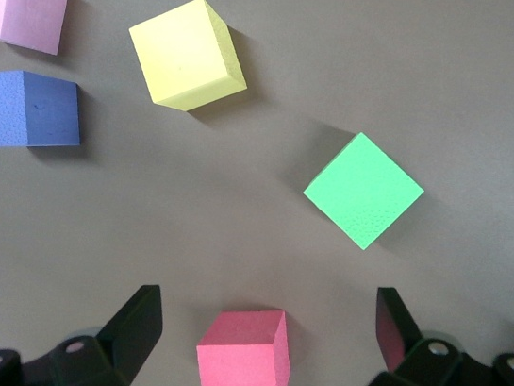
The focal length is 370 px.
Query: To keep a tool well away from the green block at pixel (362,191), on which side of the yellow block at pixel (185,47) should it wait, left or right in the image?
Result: Left
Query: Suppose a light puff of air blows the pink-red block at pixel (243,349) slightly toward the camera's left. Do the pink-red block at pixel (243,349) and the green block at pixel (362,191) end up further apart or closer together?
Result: Further apart
